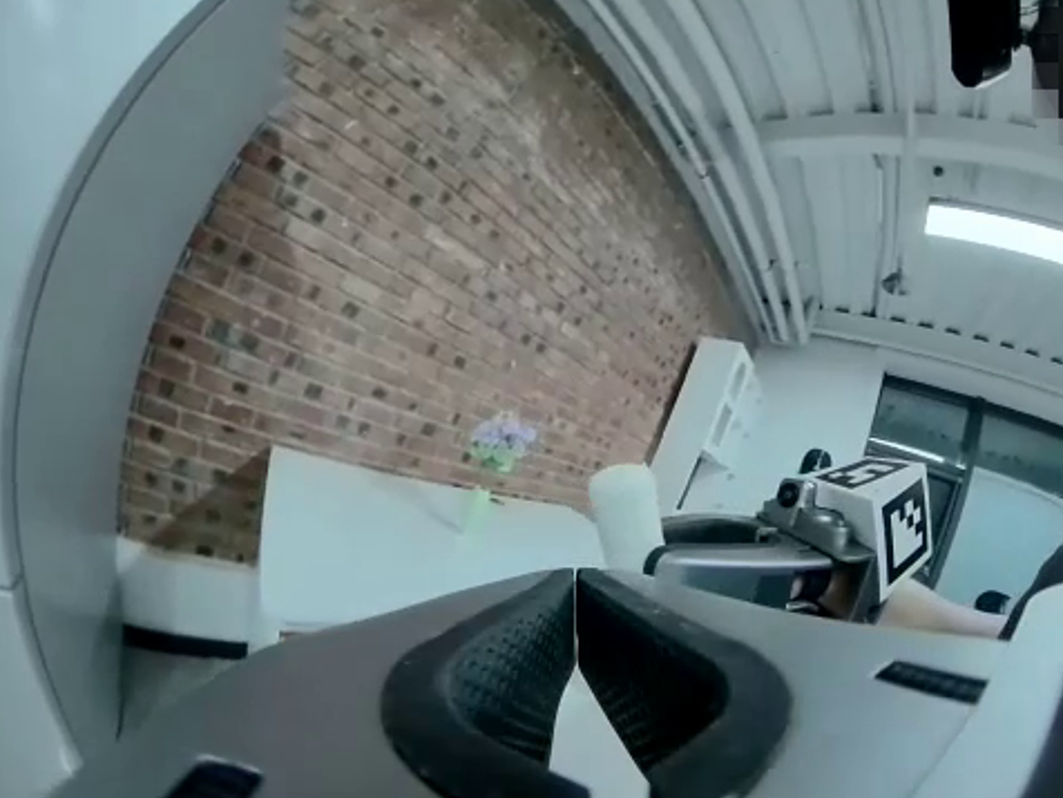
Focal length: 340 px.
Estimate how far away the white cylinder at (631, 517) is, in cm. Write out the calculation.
Real size ≈ 3.6 cm
Edge pixels: (596, 523), (660, 513)
Size in the image = √((660 − 596)² + (523 − 513)²) = 65 px
Distance from the camera = focal length × real size ÷ size in the image = 340 × 3.6 ÷ 65 = 18.8 cm
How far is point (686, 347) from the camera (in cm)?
218.2
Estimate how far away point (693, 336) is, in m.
2.218
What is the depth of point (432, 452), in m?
1.130
